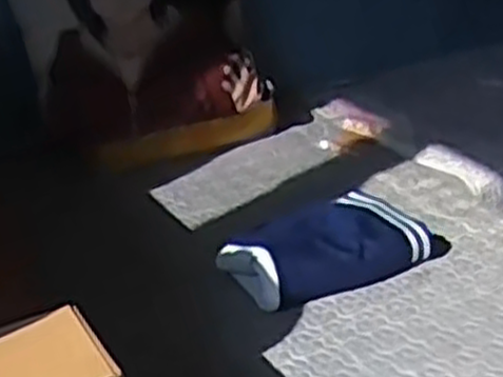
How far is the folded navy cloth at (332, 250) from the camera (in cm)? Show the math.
Edges: (216, 265), (450, 247)
Real size ≈ 33.1 cm
Apparent size = √((450 − 216)² + (265 − 247)²) = 235 px
Focal length ≈ 840 px
Depth = focal length × real size ÷ apparent size = 840 × 33.1 ÷ 235 = 118.3 cm
